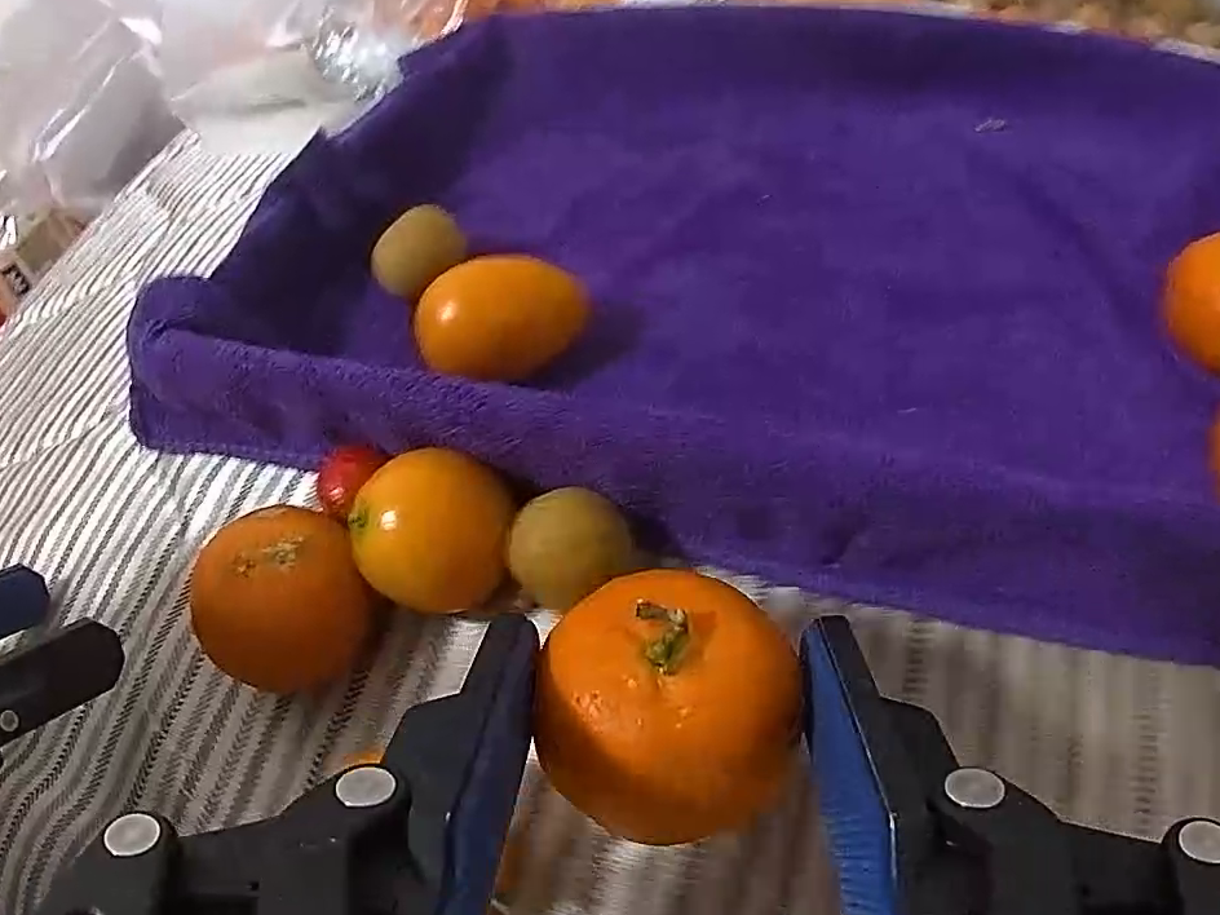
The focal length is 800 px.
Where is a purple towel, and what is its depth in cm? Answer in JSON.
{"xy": [860, 228], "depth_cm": 21.7}
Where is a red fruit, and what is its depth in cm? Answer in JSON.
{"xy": [345, 472], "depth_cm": 16.3}
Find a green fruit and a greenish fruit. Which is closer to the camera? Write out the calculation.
Green fruit: at (570, 546), depth ≈ 14.5 cm
Greenish fruit: at (419, 244), depth ≈ 21.1 cm
Compare the depths: 14.5 < 21.1
Closer to the camera: green fruit
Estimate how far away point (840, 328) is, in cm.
19.2
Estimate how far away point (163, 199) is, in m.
0.342
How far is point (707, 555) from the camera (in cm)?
15.6
